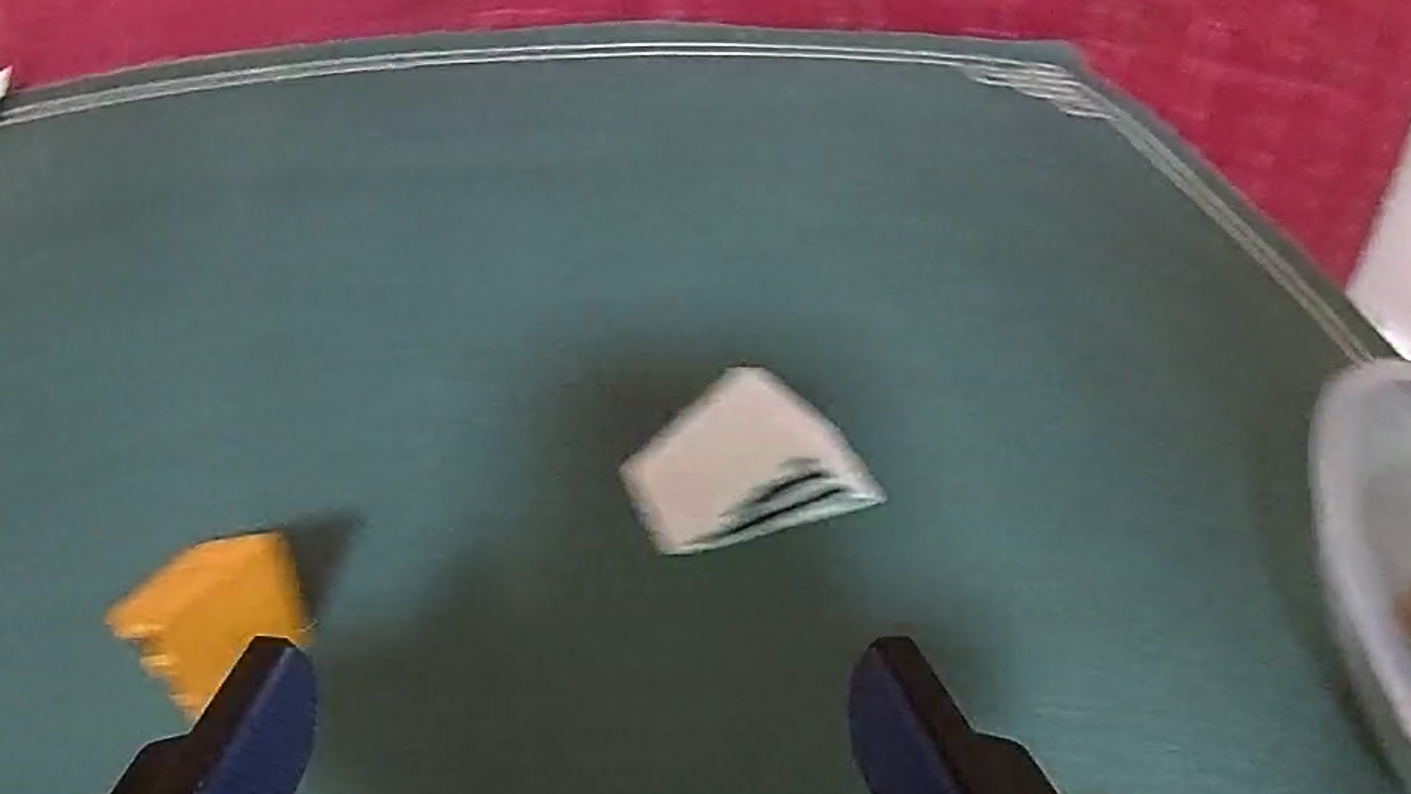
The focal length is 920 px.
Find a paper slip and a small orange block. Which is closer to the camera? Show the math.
Paper slip: pixel (744, 464), depth ≈ 21.4 cm
Small orange block: pixel (230, 592), depth ≈ 16.1 cm
Compare the depths: 16.1 < 21.4
Closer to the camera: small orange block
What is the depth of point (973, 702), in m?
0.188
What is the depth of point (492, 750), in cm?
17.8
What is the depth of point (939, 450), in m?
0.248
